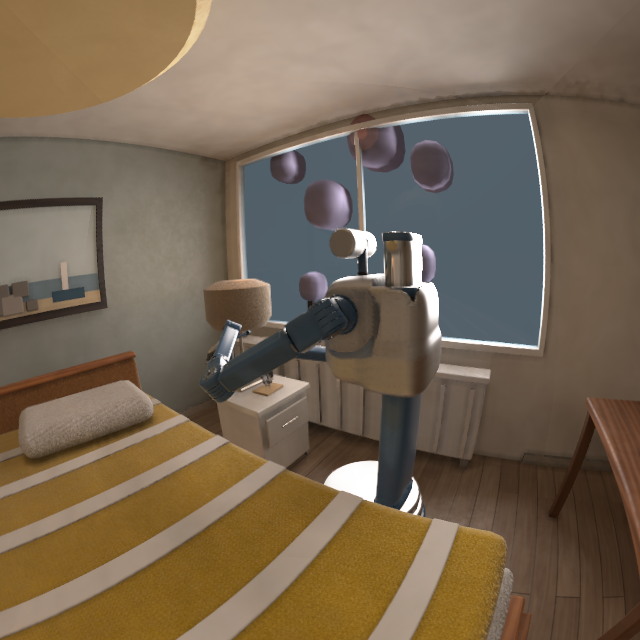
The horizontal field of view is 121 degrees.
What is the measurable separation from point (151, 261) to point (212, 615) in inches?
100.17

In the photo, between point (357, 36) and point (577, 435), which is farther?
point (577, 435)

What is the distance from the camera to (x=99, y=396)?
117.3 cm

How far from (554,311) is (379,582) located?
1.800m

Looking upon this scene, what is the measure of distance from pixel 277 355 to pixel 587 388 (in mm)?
1990

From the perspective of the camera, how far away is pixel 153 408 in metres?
1.387

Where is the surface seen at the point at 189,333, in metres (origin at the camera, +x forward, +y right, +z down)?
(2.717, -1.249, 0.129)

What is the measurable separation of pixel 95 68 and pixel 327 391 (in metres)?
2.411

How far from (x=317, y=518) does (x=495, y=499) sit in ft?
4.688

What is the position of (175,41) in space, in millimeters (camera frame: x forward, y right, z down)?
(590, -458, -882)

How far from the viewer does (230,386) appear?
1.031 metres

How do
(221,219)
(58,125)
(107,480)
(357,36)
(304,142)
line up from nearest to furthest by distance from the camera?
(107,480) < (357,36) < (58,125) < (304,142) < (221,219)

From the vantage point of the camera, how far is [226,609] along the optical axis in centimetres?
41.6

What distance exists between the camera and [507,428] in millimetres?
1782

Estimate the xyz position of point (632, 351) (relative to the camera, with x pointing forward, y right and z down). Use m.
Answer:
(1.201, 2.018, 0.203)

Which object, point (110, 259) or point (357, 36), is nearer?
point (357, 36)

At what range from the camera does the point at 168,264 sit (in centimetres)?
246.0

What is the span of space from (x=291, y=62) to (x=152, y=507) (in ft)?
6.931

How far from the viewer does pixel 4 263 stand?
3.992 ft

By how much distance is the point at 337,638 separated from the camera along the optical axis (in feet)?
1.184

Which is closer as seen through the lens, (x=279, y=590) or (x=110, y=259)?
(x=279, y=590)

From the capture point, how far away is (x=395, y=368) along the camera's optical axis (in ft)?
3.173

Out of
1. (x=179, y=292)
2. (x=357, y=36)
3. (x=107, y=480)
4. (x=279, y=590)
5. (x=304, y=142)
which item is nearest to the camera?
(x=279, y=590)
